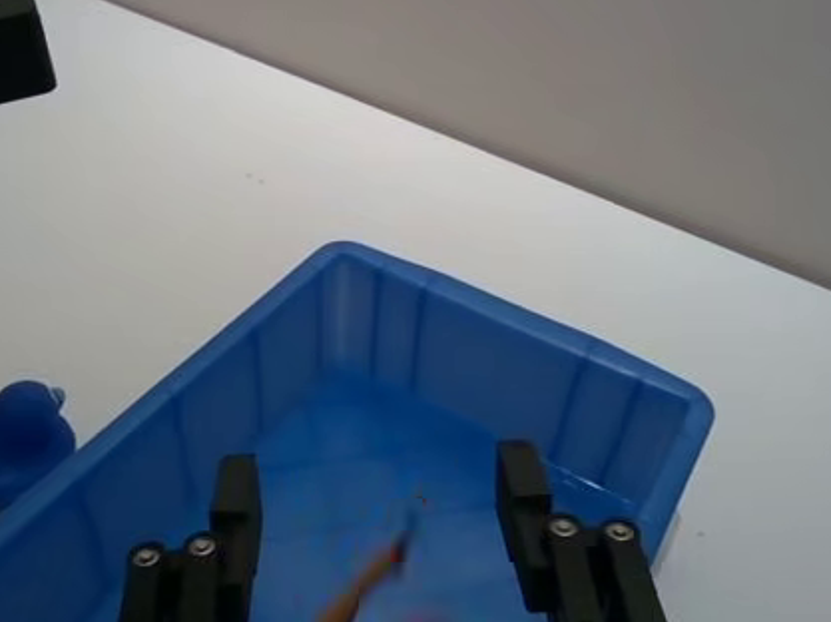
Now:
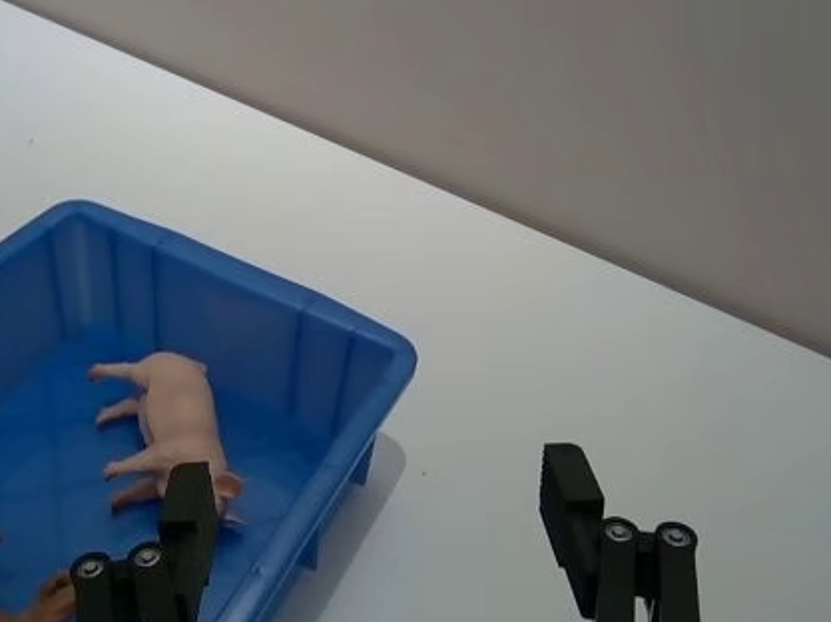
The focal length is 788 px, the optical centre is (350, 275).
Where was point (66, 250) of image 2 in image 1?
[331, 290]
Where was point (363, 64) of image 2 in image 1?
[592, 99]
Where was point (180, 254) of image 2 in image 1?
[450, 296]
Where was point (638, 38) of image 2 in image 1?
out of view
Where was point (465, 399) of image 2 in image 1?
[734, 453]
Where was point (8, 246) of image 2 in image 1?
[287, 286]
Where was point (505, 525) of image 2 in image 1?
[801, 594]
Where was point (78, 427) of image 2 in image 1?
[345, 466]
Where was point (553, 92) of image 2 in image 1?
[812, 124]
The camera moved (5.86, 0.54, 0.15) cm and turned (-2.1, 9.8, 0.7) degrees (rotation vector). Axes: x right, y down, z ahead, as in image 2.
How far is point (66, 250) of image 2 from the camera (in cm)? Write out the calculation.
In image 1: (331, 290)
Lens distortion: small
With the camera's turn undone = (331, 290) rotated by (2.1, -9.8, -0.7) degrees = (194, 262)
Parallax in x = 194 - 66 = 128 px
Pixels from centre = 194 - 350 = -156 px
Depth = (focal length · move right - pixels from centre · move ahead) / parallax = (788 · 5.86 - (-156) · 0.15) / 128 = (4617.68 - (-23.4)) / 128 = 4641.08 / 128 = 36.3 cm
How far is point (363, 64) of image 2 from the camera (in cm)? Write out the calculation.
In image 1: (592, 99)
Lens distortion: small
With the camera's turn undone = (592, 99) rotated by (2.1, -9.8, -0.7) degrees = (450, 73)
Parallax in x = 450 - 363 = 87 px
Pixels from centre = 450 - 350 = 100 px
Depth = (focal length · move right - pixels from centre · move ahead) / parallax = (788 · 5.86 - 100 · 0.15) / 87 = (4617.68 - 15) / 87 = 4602.68 / 87 = 52.9 cm
